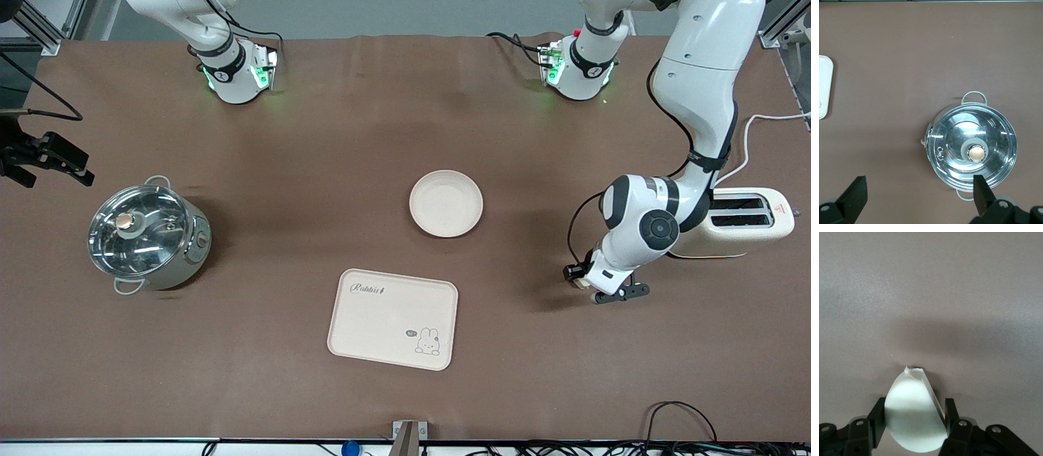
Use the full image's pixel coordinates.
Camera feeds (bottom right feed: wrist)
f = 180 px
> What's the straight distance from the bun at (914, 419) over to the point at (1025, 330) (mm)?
around 120mm
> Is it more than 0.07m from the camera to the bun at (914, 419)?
yes
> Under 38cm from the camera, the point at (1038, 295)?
yes
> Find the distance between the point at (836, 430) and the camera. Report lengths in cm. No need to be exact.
around 11cm
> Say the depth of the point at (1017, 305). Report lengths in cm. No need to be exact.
around 16cm
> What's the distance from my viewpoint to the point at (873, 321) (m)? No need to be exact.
around 0.15m
